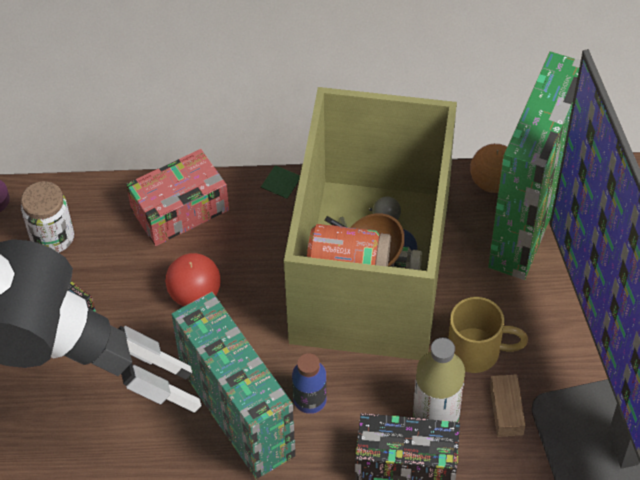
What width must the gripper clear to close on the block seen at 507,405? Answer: 4 centimeters
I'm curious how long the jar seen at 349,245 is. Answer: 11 centimeters
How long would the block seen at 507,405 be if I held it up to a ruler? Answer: 8 centimeters
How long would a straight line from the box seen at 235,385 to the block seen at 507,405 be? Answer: 39 centimeters
